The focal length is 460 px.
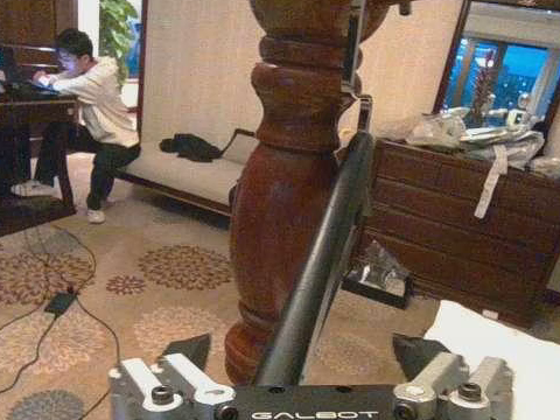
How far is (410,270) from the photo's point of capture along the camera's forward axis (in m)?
2.978

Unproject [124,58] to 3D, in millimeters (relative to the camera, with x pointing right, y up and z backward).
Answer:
(-1678, 1622, -5042)

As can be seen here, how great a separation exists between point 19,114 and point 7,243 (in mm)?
747

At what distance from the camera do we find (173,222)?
3.370 meters

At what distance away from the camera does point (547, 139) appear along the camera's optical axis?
295.8 centimetres

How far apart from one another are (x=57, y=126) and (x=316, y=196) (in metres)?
3.147

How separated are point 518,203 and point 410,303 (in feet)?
2.798

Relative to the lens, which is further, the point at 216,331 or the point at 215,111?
the point at 215,111

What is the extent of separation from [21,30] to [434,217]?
3.590 metres

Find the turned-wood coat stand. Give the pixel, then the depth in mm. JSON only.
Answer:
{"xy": [280, 200], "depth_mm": 314}

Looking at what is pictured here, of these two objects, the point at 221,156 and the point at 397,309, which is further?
the point at 221,156

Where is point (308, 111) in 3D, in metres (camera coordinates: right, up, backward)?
(0.018, 0.064, -0.304)

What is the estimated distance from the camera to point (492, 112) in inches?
118.35

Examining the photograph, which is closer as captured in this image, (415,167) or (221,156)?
(415,167)

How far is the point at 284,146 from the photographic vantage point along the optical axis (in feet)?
1.024

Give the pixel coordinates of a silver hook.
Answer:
(356, 36)

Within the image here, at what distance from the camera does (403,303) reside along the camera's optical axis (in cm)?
276.0

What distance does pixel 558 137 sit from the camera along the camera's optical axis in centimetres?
293.3

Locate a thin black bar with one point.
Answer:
(315, 271)

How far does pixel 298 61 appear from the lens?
0.296 m
